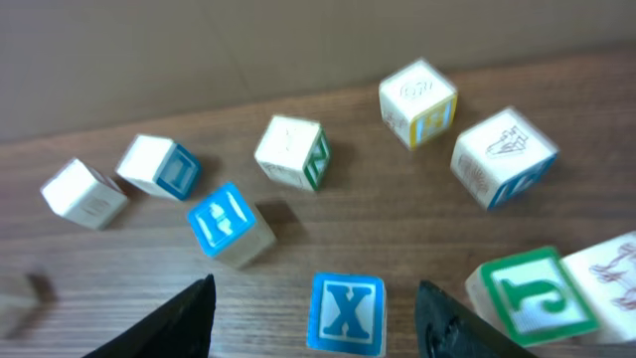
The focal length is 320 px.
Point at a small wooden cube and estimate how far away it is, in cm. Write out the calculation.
Location: (418, 93)
Edge pixels: (399, 70), (437, 134)
Size in the image = sqrt((437 - 399)^2 + (134 - 70)^2) = 74 px
Actual size: about 4.3 cm
Depth = focal length * actual size / size in the image = 320 * 4.3 / 74 = 18.6 cm
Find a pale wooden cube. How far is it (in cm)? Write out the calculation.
Location: (82, 194)
Edge pixels: (59, 172), (109, 222)
Size in the image = sqrt((109 - 59)^2 + (222 - 172)^2) = 71 px
Actual size: about 4.5 cm
Depth = focal length * actual size / size in the image = 320 * 4.5 / 71 = 20.3 cm
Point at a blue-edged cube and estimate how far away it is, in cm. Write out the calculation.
Location: (348, 307)
Edge pixels: (310, 311), (386, 317)
Size in the image = sqrt((386 - 310)^2 + (317 - 311)^2) = 76 px
Actual size: about 3.0 cm
Depth = focal length * actual size / size in the image = 320 * 3.0 / 76 = 12.6 cm
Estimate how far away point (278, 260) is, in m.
0.180
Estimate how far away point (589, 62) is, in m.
0.193
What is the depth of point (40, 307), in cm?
20.3
